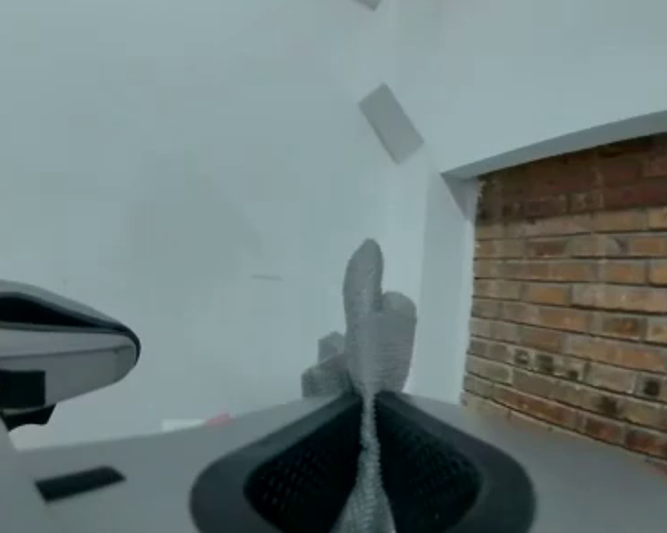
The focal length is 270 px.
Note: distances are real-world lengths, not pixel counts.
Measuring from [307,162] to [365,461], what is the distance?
74.5 centimetres

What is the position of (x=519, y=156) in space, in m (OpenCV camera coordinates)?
(0.459, -0.277, 0.559)

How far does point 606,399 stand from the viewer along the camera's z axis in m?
0.390

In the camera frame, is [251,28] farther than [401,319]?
Yes

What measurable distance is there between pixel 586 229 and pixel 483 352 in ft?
1.466

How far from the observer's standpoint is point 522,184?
64.5cm

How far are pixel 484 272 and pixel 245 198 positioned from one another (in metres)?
0.707

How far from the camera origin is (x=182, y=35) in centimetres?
58.3

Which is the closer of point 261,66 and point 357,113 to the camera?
point 261,66

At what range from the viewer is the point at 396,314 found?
0.123 metres

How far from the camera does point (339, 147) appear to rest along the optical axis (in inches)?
30.75

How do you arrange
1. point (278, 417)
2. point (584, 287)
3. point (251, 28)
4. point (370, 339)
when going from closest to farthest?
point (278, 417) → point (370, 339) → point (584, 287) → point (251, 28)

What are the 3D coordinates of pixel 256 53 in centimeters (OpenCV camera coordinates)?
(-24.1, -61.5, 67.1)

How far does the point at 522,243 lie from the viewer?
0.637 m

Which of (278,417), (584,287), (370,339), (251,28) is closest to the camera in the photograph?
(278,417)

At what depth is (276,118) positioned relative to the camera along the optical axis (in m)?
0.702

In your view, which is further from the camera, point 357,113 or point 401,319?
point 357,113

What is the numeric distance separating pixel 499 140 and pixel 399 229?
15.07 inches

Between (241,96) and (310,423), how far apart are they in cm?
80.8

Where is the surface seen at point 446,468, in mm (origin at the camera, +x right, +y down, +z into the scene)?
(30, 56, 62)

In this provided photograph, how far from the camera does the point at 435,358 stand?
0.741 m

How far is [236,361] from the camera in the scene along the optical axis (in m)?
0.654

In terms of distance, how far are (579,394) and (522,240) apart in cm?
42.2
